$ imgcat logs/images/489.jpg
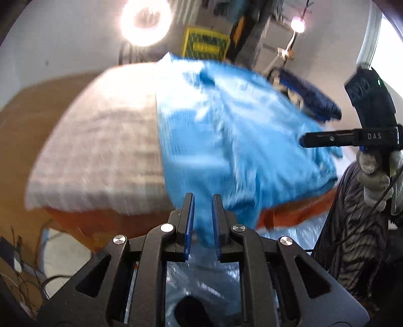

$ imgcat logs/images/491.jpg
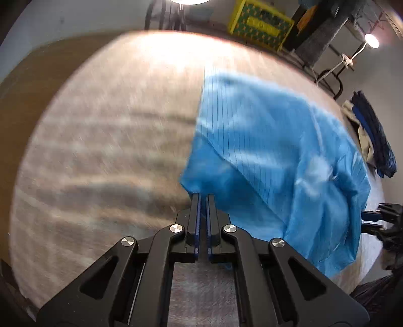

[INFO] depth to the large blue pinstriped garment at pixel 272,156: 15.8 centimetres.
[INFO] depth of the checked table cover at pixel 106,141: 15.8 centimetres.
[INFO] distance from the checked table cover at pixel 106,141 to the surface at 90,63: 22.8 centimetres.
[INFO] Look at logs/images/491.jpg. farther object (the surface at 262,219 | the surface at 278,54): The surface at 278,54.
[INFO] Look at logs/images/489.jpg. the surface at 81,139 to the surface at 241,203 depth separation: 4.2 centimetres.
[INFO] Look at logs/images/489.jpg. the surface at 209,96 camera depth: 40.4 centimetres.
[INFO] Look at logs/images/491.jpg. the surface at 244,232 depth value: 7.5 centimetres.
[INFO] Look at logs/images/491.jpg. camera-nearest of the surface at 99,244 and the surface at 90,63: The surface at 99,244.
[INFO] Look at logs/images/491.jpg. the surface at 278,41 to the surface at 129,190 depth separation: 52.1 centimetres.
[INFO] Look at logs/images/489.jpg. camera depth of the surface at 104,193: 19.3 centimetres.
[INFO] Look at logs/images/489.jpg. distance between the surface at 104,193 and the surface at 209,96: 34.8 centimetres.
